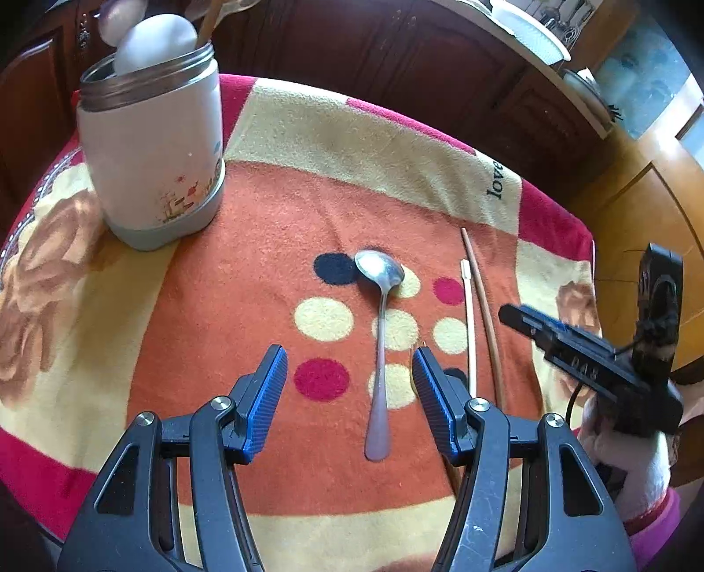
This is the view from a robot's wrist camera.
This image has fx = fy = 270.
Prompt: From the camera, how far is the spot at pixel column 379, row 478? (Unit: cm)
Response: 14.4

Prompt: What's the range from the camera to the spot at pixel column 366, row 323? (Unit: cm)
Response: 19.0

Prompt: Say the depth of the spot at pixel column 245, row 277. (Unit: cm)
Response: 17.4

Prompt: Can you tell if the spot at pixel column 525, row 364 is more than 17 centimetres away from the camera? True or false?
Response: True.

Prompt: Estimate, in the real 3D scene, the distance from the spot at pixel column 379, row 478 to the spot at pixel column 525, row 364. (Unit: cm)
Response: 18.3

Prompt: Please report the distance between the lens and the spot at pixel column 372, row 213. (Unit: cm)
Response: 23.4

Prompt: How much distance separates the camera from the spot at pixel column 156, row 357? (Unit: cm)
Response: 13.2

